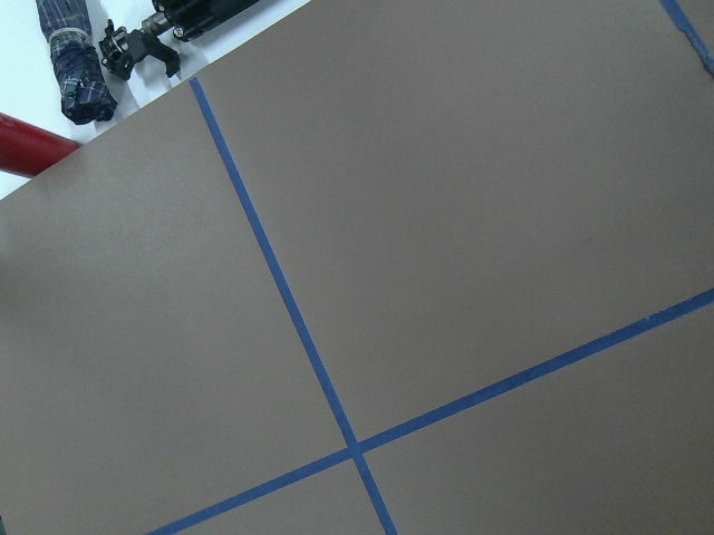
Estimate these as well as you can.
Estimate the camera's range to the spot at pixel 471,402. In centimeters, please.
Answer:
44.2 cm.
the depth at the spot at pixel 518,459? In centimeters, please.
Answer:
43.1 cm.
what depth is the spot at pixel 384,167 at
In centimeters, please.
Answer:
47.2 cm.
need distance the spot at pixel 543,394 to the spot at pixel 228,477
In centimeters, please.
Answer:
29.9 cm.
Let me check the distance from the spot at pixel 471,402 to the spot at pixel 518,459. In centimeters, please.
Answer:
5.9 cm.
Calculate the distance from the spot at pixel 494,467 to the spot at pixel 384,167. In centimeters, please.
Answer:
27.7 cm.
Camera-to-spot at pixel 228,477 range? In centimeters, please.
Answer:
49.3 cm.
